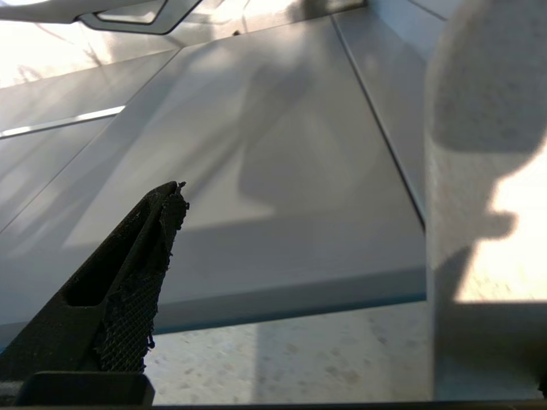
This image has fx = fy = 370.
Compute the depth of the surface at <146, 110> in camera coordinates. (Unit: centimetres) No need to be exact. 47
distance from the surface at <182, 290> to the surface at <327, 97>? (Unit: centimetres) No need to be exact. 25
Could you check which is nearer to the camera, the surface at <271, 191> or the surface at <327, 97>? surface at <271, 191>
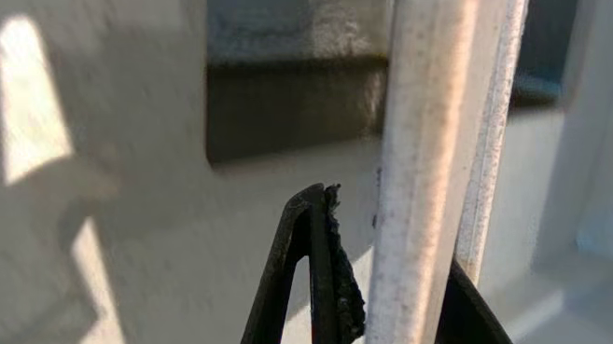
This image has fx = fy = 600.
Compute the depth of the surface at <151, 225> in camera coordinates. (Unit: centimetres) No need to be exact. 27
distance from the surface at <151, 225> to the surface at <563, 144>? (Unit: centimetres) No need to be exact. 53
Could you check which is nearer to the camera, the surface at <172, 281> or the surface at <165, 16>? surface at <165, 16>
